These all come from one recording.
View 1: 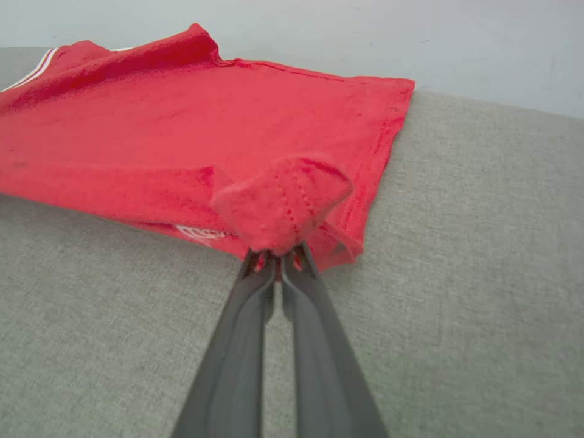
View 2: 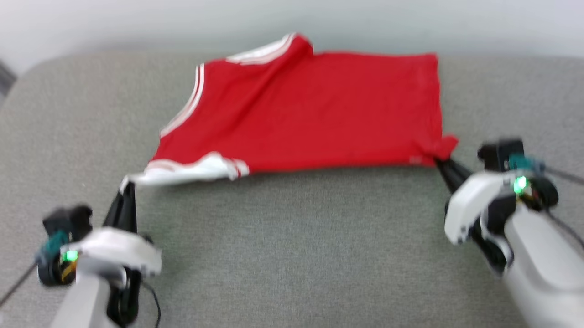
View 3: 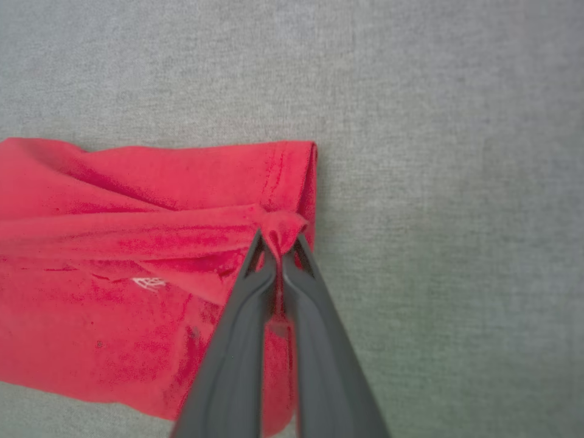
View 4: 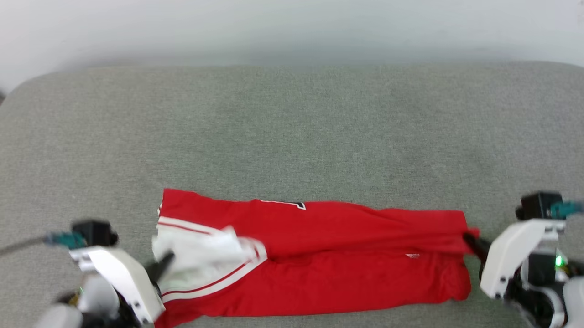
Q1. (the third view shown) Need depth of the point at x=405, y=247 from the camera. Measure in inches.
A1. 5.1 inches from the camera.

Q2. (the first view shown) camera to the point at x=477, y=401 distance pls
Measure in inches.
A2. Close to 5.3 inches.

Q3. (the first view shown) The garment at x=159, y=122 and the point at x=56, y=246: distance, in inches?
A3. About 5.2 inches, straight-line.

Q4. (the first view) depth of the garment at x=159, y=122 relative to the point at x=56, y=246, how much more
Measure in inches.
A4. Looks like 3.1 inches.

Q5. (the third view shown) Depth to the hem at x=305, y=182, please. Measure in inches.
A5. Somewhere near 5.3 inches.

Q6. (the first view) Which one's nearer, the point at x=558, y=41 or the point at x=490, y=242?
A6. Pretty sure it's the point at x=490, y=242.

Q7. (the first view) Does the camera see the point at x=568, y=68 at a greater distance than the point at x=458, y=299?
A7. yes

